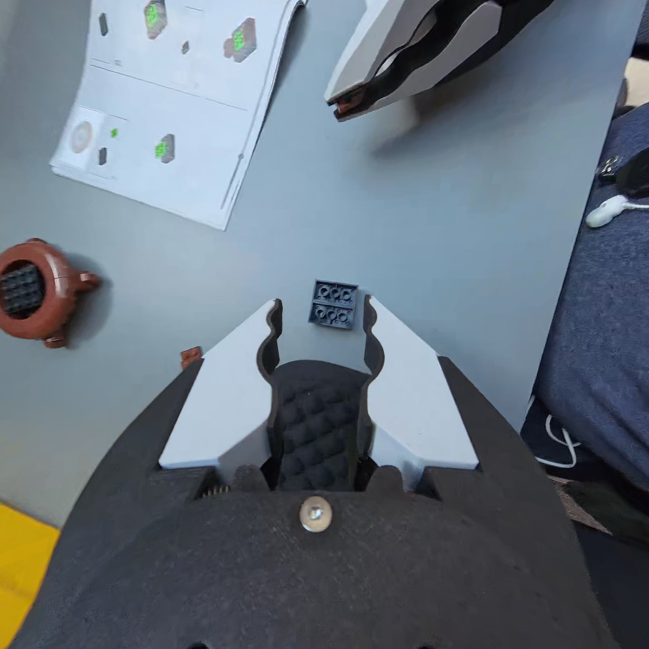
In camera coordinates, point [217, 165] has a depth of 0.23 m.
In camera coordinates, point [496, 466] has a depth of 0.06 m.
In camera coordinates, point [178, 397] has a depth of 0.08 m.
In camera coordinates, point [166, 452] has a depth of 0.06 m.
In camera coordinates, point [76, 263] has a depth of 0.24 m.
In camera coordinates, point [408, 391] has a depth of 0.08 m.
